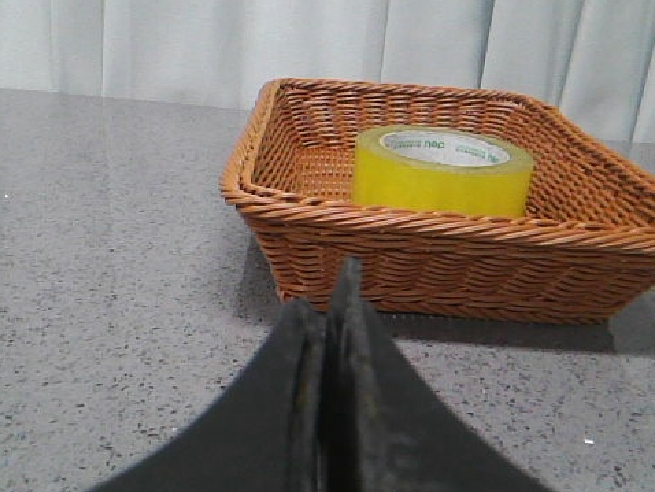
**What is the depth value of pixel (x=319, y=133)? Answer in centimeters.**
It's about 59.7 cm away.

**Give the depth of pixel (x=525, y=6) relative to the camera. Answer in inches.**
I'd say 28.4 in.

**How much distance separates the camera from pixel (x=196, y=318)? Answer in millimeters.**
Estimated at 333 mm.

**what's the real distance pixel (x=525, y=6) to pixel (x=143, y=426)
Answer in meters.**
Roughly 0.637 m in a straight line.

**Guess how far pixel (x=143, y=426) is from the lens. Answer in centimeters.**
Close to 25.8 cm.

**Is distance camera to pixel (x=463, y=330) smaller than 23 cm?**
No

